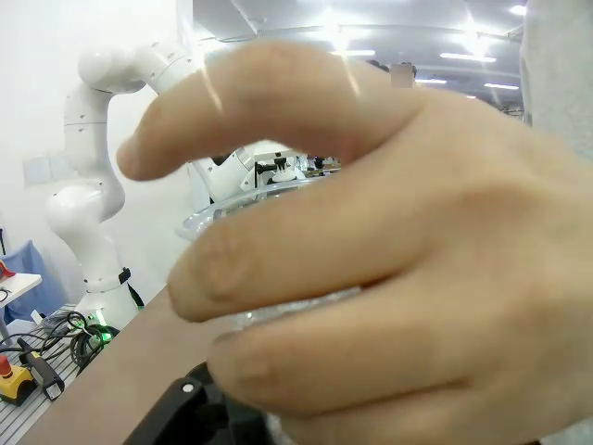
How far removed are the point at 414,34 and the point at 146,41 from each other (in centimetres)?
444.3

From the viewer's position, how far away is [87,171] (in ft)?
2.214

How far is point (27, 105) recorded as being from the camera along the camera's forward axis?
172.6 centimetres

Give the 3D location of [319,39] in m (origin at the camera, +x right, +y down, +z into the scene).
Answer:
(0.393, -2.654, 4.104)

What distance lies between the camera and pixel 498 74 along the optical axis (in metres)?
4.482

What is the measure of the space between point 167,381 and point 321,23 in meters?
4.419

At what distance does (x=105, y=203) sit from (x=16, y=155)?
1.980 meters

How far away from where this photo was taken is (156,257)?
6.204 feet

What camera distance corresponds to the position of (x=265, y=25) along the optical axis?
3736mm

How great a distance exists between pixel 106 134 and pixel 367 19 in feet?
13.345

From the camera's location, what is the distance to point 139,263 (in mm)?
1908

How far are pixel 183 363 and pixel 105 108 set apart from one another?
0.577 metres

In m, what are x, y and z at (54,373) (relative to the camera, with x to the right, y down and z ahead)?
(-0.504, 0.298, 0.551)

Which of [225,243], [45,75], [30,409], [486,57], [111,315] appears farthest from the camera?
[486,57]

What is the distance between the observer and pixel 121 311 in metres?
0.765

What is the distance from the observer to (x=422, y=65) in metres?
4.582

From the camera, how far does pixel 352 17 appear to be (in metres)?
3.563

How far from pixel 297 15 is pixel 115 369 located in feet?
13.872

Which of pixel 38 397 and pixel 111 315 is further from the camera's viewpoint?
pixel 111 315

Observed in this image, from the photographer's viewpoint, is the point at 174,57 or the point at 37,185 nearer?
the point at 174,57

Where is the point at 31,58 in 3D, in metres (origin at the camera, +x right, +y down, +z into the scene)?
(-1.815, -1.224, 1.624)

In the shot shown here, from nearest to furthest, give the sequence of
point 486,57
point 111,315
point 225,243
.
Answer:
point 225,243 < point 111,315 < point 486,57

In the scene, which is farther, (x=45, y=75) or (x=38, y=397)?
(x=45, y=75)
